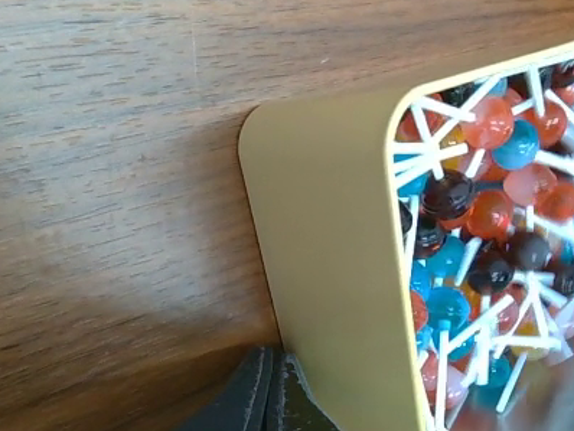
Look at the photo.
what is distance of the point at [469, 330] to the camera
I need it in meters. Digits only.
0.166
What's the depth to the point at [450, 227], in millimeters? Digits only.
167
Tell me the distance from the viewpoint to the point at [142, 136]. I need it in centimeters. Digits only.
12.4
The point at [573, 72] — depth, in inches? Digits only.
7.1
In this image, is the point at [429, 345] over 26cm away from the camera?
No
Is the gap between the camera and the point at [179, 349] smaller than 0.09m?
No
